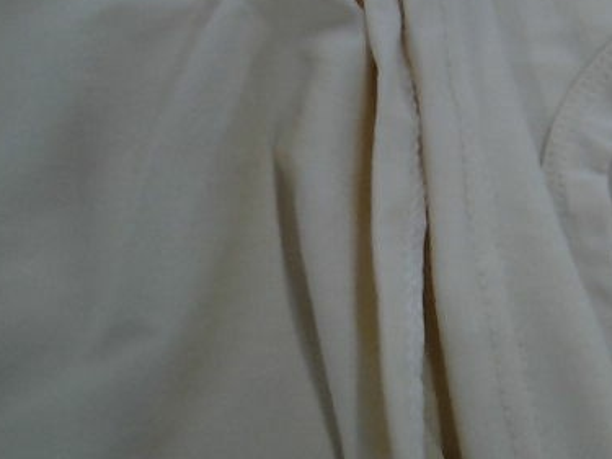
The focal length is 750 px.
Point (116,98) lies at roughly 20.2 cm from the camera.
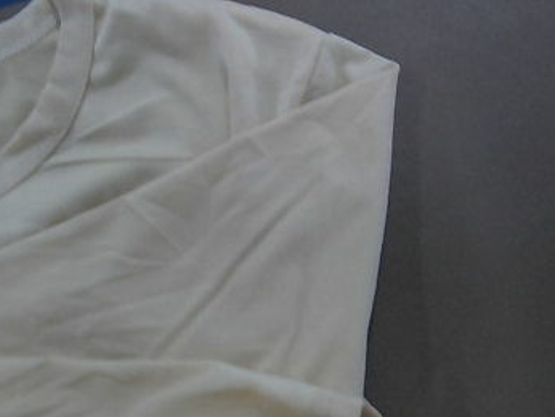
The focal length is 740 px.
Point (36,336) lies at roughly 32.1 cm from the camera.
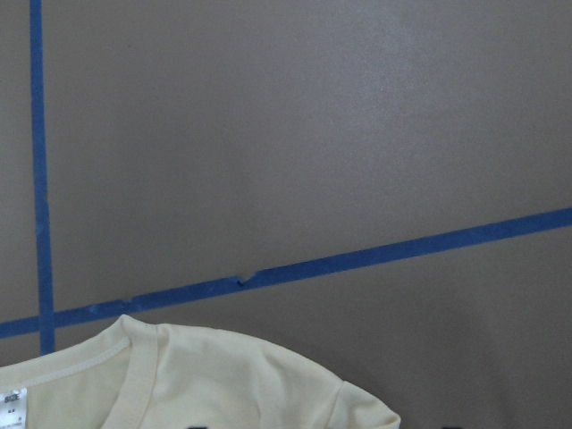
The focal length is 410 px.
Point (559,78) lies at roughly 25.4 cm from the camera.
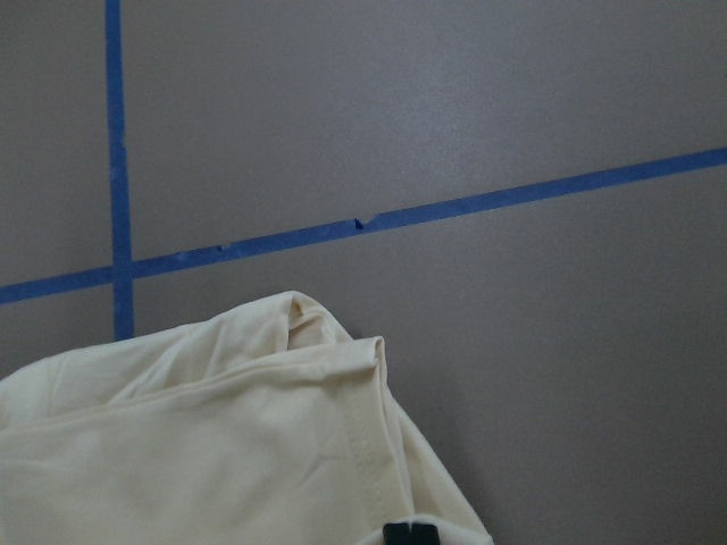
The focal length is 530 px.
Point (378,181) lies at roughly 29.3 cm from the camera.
